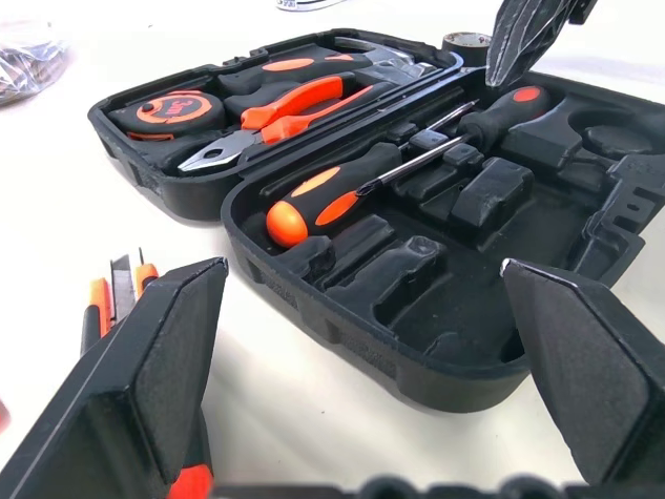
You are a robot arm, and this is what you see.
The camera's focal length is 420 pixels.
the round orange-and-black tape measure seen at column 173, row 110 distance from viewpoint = 262 mm.
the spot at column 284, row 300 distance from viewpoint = 179 mm.
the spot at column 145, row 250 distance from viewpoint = 208 mm.
